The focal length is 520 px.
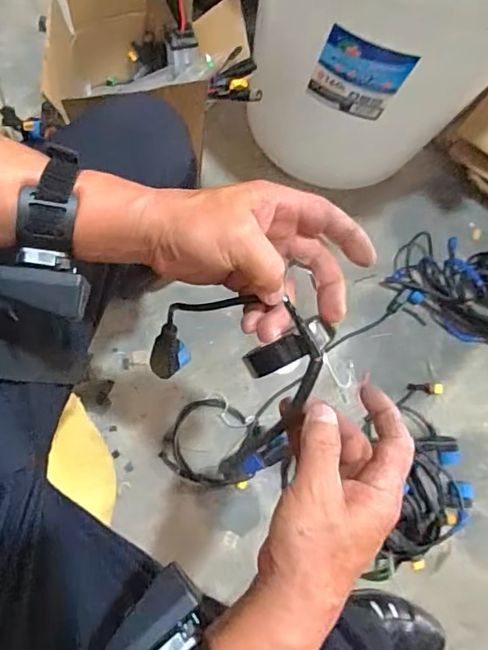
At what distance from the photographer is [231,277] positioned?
1.231ft

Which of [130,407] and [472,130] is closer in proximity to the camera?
[130,407]

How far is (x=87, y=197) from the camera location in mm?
316

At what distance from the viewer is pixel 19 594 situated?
381 millimetres

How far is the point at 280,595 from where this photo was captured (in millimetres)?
321

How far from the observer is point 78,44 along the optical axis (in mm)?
733

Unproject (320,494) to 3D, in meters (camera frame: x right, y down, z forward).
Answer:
(0.043, 0.100, 0.336)

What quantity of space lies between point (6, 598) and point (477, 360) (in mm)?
814

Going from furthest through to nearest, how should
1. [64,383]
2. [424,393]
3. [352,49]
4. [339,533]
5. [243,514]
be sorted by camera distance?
[424,393]
[243,514]
[352,49]
[64,383]
[339,533]

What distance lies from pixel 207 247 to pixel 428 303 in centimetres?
71.5

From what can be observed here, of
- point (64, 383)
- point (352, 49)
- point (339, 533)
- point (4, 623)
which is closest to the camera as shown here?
point (339, 533)

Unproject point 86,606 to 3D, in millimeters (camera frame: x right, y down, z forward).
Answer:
(-121, 208, 400)

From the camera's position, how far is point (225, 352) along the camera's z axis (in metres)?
0.894

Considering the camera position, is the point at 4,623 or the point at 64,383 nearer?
the point at 4,623

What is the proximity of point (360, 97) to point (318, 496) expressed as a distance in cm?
57.6

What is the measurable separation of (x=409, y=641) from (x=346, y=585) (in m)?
0.556

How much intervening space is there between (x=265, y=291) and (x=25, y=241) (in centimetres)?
15.9

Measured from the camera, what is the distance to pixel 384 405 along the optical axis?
381 mm

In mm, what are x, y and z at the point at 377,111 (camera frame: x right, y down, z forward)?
(181, -304, 741)

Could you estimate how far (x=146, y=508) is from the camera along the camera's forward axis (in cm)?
82.9

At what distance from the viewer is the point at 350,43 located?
0.636 m

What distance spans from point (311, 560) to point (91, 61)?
0.762 metres

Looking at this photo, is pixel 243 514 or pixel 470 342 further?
pixel 470 342
